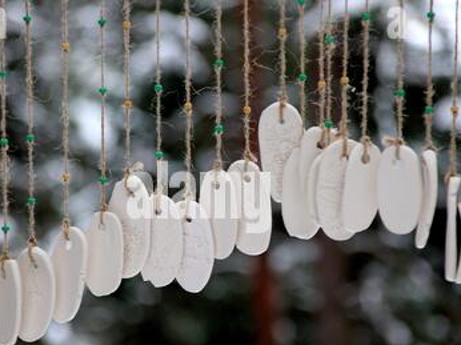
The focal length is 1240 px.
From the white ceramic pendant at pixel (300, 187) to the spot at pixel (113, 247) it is 14.0 centimeters.
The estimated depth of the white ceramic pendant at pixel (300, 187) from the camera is 88.7 centimeters.
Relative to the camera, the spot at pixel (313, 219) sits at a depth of 89.1 centimeters.
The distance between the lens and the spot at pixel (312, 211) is 87.3 centimeters.
